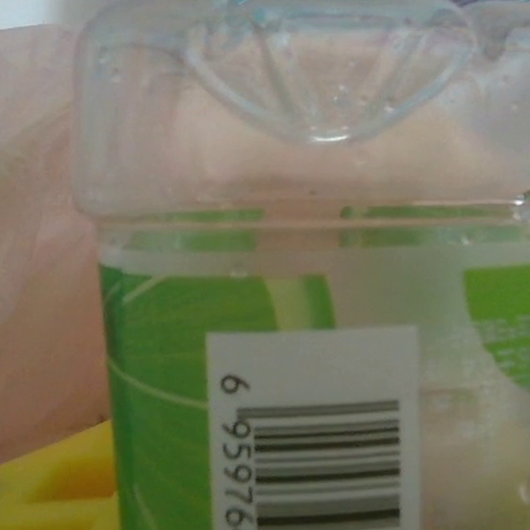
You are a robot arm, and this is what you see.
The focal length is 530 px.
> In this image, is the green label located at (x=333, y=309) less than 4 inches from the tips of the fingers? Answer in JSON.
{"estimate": true}
